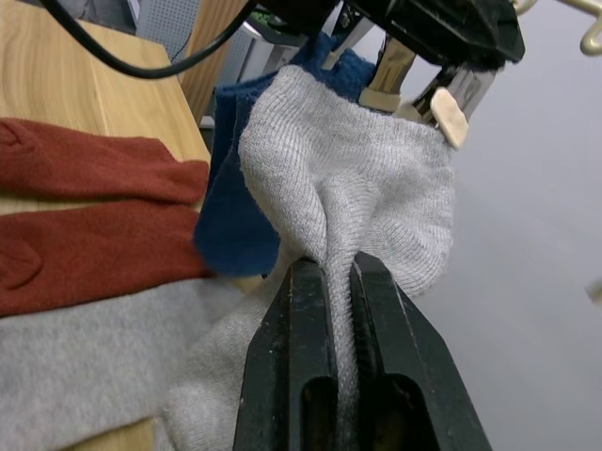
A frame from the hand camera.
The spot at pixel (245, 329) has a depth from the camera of 104 millimeters.
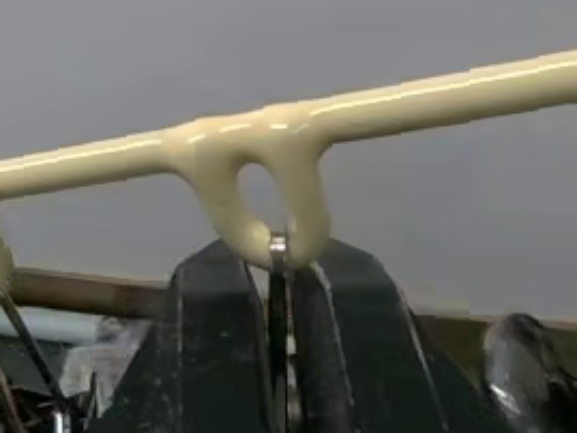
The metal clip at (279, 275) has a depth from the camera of 91 millimeters.
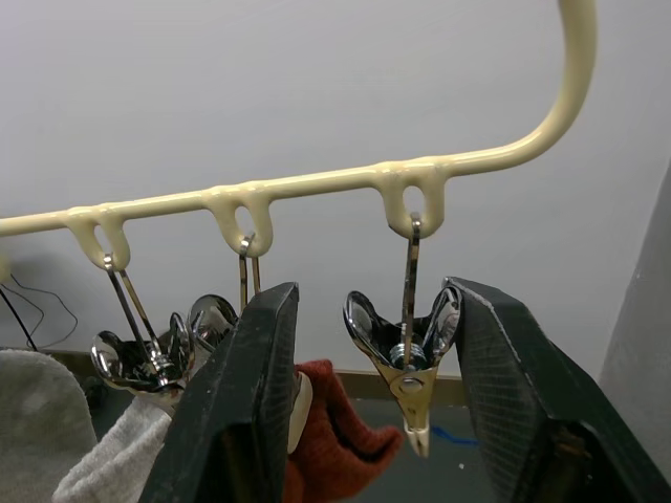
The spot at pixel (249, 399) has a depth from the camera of 61 millimeters.
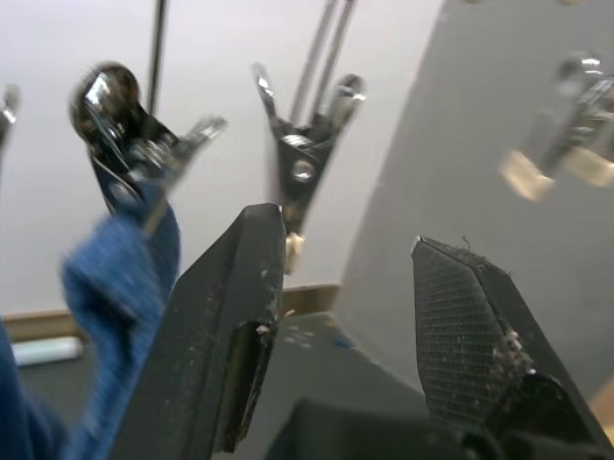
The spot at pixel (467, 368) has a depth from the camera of 76 millimeters.
